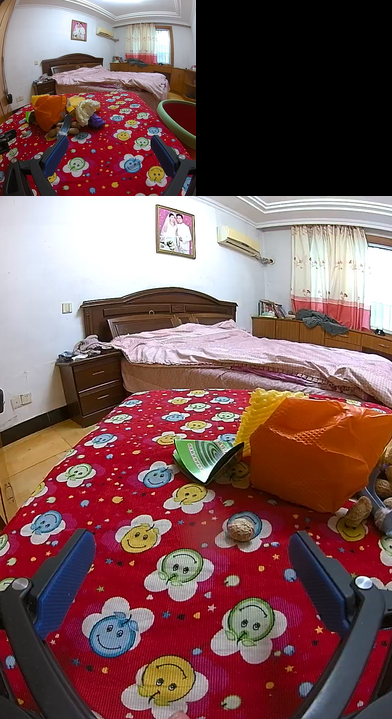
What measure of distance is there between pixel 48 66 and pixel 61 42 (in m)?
0.703

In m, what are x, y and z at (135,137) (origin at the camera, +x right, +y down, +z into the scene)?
(0.074, 0.079, 0.177)

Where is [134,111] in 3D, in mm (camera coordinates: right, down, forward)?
(112, 40, 287)

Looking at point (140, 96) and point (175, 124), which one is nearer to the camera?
point (175, 124)

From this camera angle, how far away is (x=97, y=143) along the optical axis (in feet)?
0.575

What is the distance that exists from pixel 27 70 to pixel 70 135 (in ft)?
7.101

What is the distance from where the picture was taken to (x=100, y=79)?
1.313 metres

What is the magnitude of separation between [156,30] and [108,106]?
12.958ft

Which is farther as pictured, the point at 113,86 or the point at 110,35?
the point at 110,35

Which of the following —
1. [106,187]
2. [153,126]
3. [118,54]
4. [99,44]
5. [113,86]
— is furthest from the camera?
[118,54]

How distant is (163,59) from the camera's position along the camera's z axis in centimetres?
278.0

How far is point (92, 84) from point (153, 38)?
9.992ft

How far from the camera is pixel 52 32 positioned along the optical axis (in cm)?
186.3

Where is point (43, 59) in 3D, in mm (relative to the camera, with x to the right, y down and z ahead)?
(-1249, -889, 1896)

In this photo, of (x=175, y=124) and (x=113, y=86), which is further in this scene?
(x=113, y=86)

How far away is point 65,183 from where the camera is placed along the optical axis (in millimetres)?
93

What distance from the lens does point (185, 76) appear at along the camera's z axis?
6.007 ft

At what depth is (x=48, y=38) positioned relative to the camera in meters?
1.832

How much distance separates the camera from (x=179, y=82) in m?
2.119

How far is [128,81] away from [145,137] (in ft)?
2.869

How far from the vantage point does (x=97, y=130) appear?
0.215m

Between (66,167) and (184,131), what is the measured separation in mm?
238

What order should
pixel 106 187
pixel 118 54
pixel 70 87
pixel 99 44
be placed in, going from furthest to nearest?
pixel 118 54
pixel 99 44
pixel 70 87
pixel 106 187
